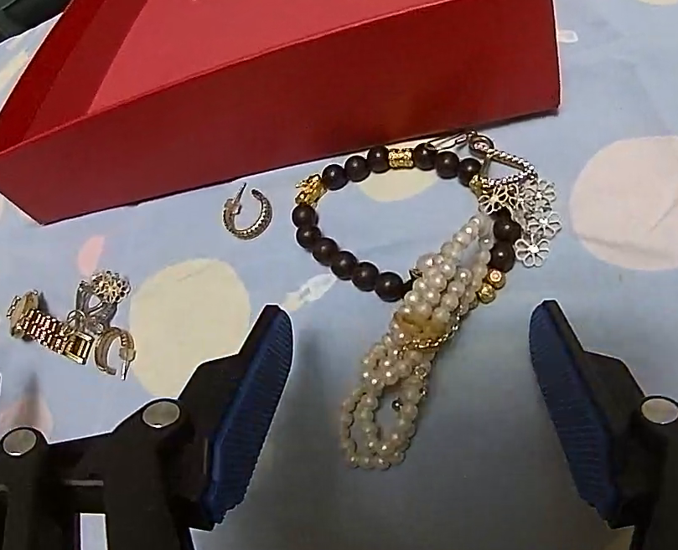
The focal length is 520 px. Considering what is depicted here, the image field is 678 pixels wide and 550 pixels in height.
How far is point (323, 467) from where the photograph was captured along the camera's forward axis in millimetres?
129

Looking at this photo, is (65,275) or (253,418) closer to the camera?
(253,418)

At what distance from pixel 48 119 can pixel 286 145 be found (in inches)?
6.10

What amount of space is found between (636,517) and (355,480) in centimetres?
7.4

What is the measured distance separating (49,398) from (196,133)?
0.119 m

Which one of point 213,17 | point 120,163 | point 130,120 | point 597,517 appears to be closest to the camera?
point 597,517

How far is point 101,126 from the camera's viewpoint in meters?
0.160

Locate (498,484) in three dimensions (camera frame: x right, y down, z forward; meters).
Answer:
(0.035, 0.051, 0.111)

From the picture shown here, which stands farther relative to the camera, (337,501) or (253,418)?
(337,501)

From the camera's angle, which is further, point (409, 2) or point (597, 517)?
point (409, 2)

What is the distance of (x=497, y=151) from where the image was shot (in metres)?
0.148

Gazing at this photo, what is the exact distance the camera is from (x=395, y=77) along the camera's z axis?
0.137 metres

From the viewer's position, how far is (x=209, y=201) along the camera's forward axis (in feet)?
0.615

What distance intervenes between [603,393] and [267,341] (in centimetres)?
6.9

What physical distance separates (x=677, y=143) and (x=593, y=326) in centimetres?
6.3

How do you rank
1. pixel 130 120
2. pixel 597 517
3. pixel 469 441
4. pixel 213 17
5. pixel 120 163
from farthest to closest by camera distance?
pixel 213 17 > pixel 120 163 > pixel 130 120 > pixel 469 441 > pixel 597 517

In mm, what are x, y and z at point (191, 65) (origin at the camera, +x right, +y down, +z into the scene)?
(-78, -102, 239)

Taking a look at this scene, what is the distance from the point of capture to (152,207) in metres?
0.200

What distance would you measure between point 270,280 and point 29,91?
6.84 inches

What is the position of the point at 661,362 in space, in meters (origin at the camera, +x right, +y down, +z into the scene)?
(0.076, 0.024, 0.106)

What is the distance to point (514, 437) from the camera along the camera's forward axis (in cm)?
11.4

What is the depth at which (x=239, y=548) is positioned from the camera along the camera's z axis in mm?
127

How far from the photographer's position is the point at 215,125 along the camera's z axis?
15.8cm
